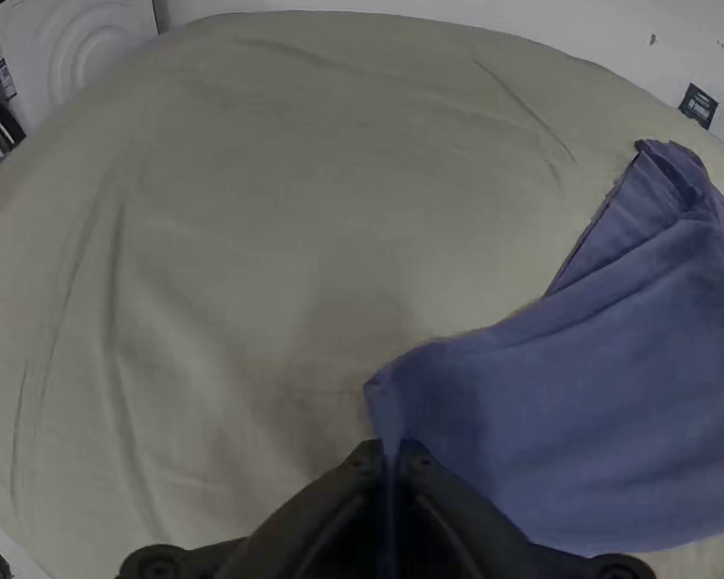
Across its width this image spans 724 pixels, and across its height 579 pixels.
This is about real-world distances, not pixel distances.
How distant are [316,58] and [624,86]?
78.3cm

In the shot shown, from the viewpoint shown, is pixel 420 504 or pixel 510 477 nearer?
pixel 420 504

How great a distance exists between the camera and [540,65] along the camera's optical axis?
0.445 m

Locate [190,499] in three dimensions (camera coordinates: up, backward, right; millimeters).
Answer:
(-84, -103, -73)

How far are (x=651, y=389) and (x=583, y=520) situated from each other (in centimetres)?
8.6

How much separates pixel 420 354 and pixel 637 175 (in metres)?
0.305

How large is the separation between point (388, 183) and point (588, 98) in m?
0.442

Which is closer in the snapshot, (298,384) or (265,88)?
(298,384)

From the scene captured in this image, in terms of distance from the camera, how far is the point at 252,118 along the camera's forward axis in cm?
25.2

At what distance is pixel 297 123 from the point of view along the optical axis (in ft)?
0.803

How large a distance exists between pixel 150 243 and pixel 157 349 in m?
0.075

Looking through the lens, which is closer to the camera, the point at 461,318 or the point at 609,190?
the point at 461,318

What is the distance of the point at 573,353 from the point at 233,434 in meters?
0.165

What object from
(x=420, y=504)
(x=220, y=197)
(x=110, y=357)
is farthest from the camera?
(x=220, y=197)

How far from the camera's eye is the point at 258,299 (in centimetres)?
15.3

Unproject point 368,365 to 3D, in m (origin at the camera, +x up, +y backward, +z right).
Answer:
(-0.032, -0.135, 0.003)

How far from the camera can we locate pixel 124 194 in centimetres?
20.4

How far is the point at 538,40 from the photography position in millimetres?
674

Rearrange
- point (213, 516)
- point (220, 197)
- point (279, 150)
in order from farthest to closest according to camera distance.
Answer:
point (279, 150)
point (220, 197)
point (213, 516)

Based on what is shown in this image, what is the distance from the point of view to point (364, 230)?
177mm

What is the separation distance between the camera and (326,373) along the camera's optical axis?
133 millimetres

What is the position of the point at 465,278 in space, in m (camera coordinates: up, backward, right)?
(0.006, -0.160, 0.053)

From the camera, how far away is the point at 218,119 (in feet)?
0.842
